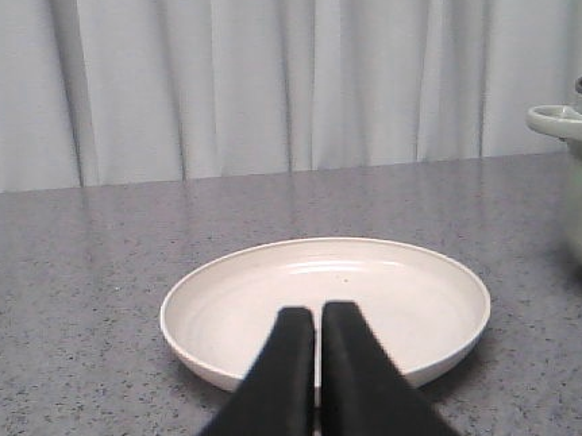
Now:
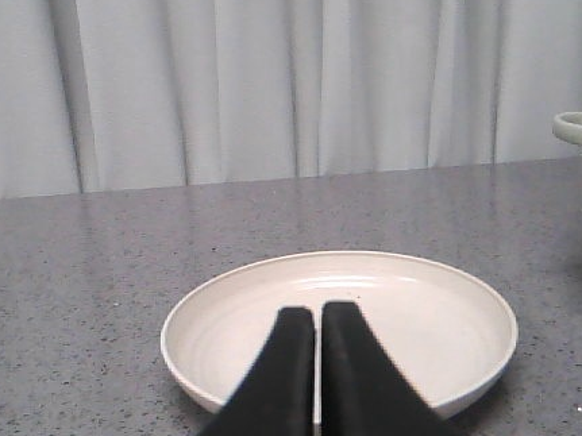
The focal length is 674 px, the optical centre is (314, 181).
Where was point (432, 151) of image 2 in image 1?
[421, 146]
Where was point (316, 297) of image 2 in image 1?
[308, 282]
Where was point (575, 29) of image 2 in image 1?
[559, 27]
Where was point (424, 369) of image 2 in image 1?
[405, 343]
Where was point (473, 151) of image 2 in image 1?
[461, 146]
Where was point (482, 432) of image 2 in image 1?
[456, 398]
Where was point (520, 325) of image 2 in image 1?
[497, 305]
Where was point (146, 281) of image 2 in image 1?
[145, 267]
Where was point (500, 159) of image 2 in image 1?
[487, 154]
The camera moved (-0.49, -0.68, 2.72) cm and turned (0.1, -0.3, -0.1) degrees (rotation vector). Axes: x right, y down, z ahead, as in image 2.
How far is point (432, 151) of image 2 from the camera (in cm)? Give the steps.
In image 1: (421, 146)
Lens distortion: small
Without the rotation = (421, 146) rotated by (-0.1, 0.3, 0.1) degrees = (425, 147)
Shift in x = 425 - 432 = -7 px, too small to triangulate
Estimated depth ≈ 80.9 cm
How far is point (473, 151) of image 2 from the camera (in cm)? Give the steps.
In image 1: (461, 146)
Lens distortion: small
Without the rotation = (461, 146) rotated by (-0.1, 0.3, 0.1) degrees = (465, 147)
Shift in x = 465 - 473 = -8 px, too small to triangulate
Estimated depth ≈ 82.0 cm
